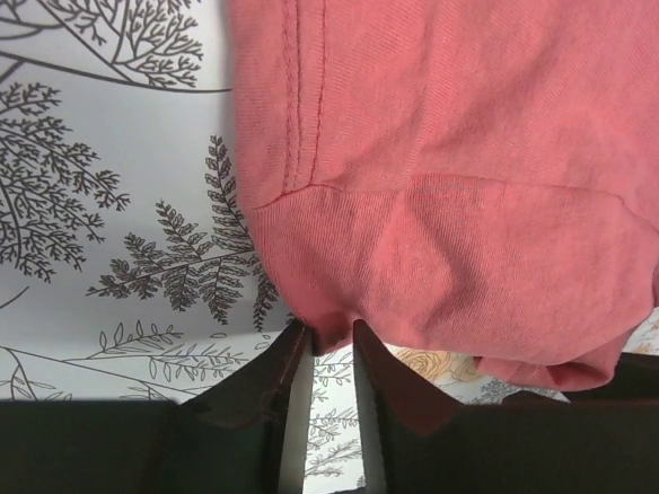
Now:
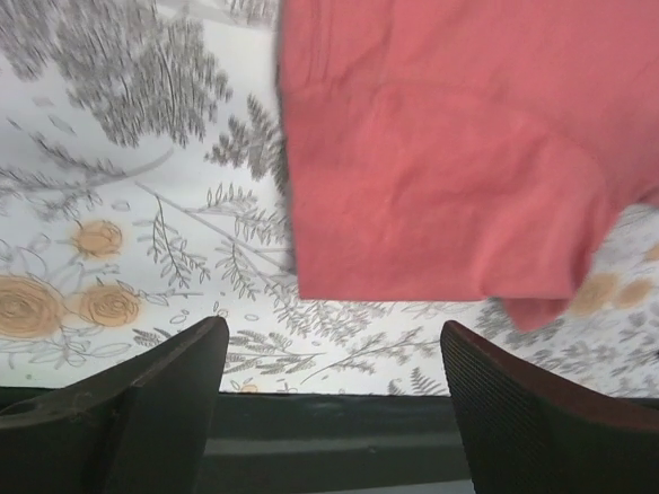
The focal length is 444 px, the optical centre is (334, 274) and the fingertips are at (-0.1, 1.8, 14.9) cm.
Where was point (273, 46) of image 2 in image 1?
[204, 120]
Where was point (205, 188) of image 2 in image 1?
[95, 331]
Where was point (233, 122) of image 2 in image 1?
[133, 240]
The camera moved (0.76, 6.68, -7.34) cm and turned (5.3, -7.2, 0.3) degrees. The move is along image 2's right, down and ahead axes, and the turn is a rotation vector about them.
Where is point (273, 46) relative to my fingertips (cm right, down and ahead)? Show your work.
Match in image 1: (204, 120)
Lens distortion: small
Without the rotation = (204, 120) rotated by (-5.3, 7.2, -0.3) degrees = (265, 169)
Shift in y = 169 - 46 = 123 px
Pixels from centre = 169 - 274 = -105 px
Depth = (focal length * move down - pixels from centre * move ahead) / shift = (444 * 6.68 - (-105) * (-7.34)) / 123 = (2965.92 - 770.7) / 123 = 2195.22 / 123 = 17.8 cm
Right of the camera = (x - centre x) * depth / focal length = (273 - 334) * 17.8 / 444 = -2.4 cm
Down from the camera = (y - centre y) * depth / focal length = (46 - 274) * 17.8 / 444 = -9.1 cm
From the fingertips = (right, down, depth) - fingertips = (-2.4, -9.1, 17.8) - (-0.1, 1.8, 14.9) = (-2.3, -10.9, 2.9) cm
If I closed now, would that point be between the fingertips? no
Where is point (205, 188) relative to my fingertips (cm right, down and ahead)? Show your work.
Match in image 1: (95, 331)
Lens distortion: small
Without the rotation = (95, 331) rotated by (-5.3, 7.2, -0.3) degrees = (160, 370)
Shift in y = 370 - 188 = 182 px
Pixels from centre = 370 - 274 = 96 px
Depth = (focal length * move down - pixels from centre * move ahead) / shift = (444 * 6.68 - 96 * (-7.34)) / 182 = (2965.92 - (-704.64)) / 182 = 3670.56 / 182 = 20.2 cm
Right of the camera = (x - centre x) * depth / focal length = (205 - 334) * 20.2 / 444 = -5.9 cm
Down from the camera = (y - centre y) * depth / focal length = (188 - 274) * 20.2 / 444 = -3.9 cm
From the fingertips = (right, down, depth) - fingertips = (-5.9, -3.9, 20.2) - (-0.1, 1.8, 14.9) = (-5.8, -5.7, 5.3) cm
If I closed now, would that point be between the fingertips? no
